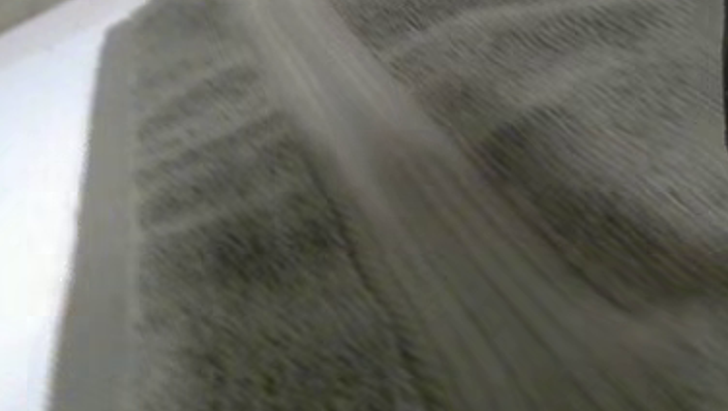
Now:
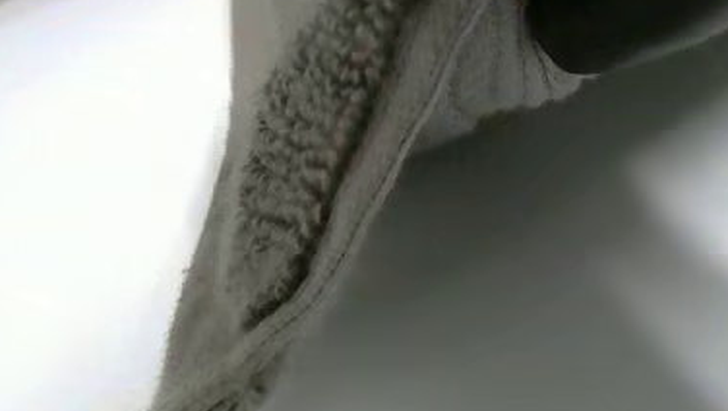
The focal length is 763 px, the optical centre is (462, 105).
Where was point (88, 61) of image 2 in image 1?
out of view
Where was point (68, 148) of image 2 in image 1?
out of view
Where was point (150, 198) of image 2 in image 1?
[2, 317]
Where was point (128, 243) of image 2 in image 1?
out of view
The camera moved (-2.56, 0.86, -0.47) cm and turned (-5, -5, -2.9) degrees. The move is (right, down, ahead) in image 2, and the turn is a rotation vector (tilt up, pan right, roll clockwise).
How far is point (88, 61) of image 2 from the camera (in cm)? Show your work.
Same point in image 1: out of view, so can't triangulate
Depth ≈ 45.1 cm
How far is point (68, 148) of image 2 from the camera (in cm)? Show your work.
Same point in image 1: out of view, so can't triangulate
Depth ≈ 38.1 cm
